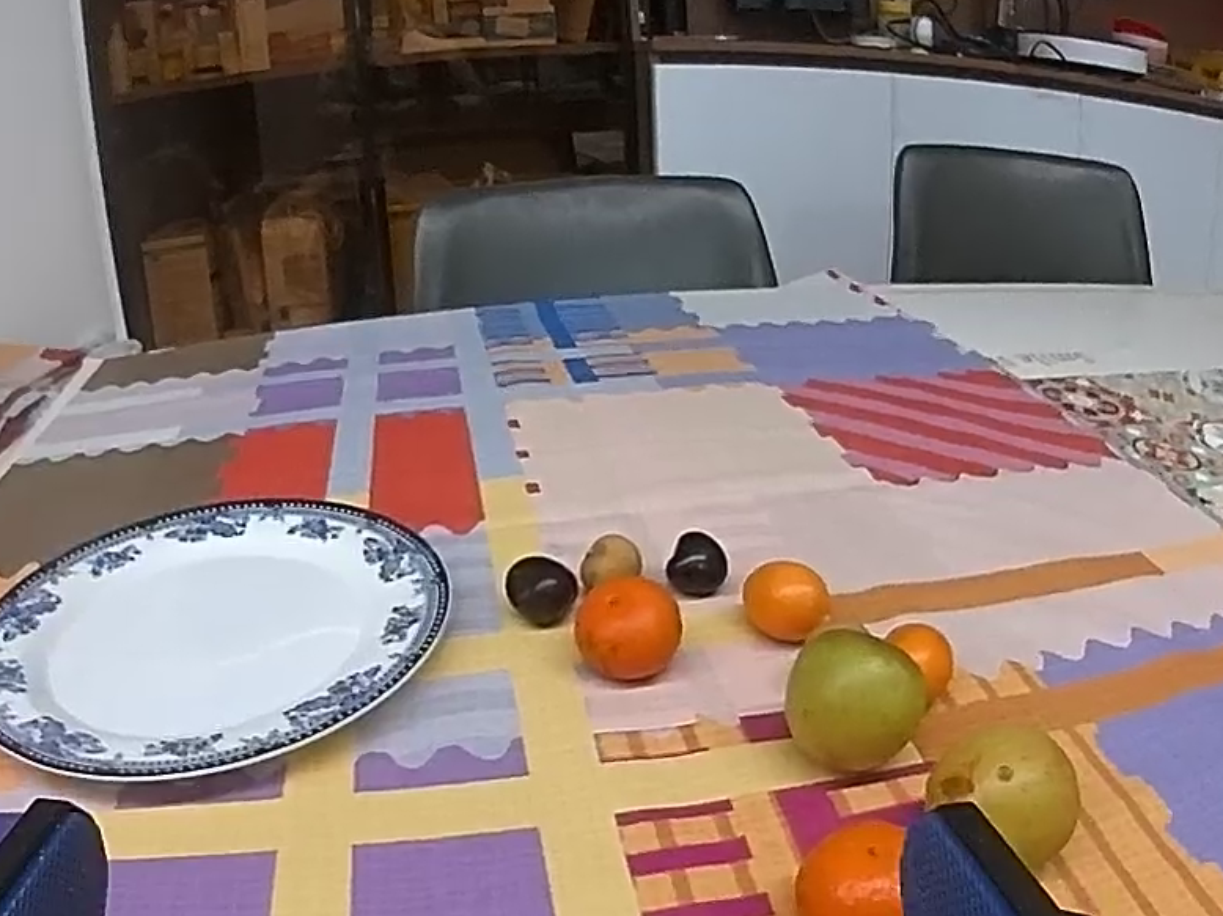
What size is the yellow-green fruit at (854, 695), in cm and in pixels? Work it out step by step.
Real size ~ 4.6 cm
Edges: (815, 761), (886, 642)
Apparent size = sqrt((886 - 815)**2 + (761 - 642)**2) = 139 px
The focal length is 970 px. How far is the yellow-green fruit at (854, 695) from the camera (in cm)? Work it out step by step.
Depth = focal length * real size / apparent size = 970 * 4.6 / 139 = 32.1 cm
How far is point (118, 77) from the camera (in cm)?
130.0
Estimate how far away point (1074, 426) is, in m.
0.567
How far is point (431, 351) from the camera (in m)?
0.771
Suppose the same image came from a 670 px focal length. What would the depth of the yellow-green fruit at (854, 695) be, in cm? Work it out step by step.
Depth = focal length * real size / apparent size = 670 * 4.6 / 139 = 22.2 cm
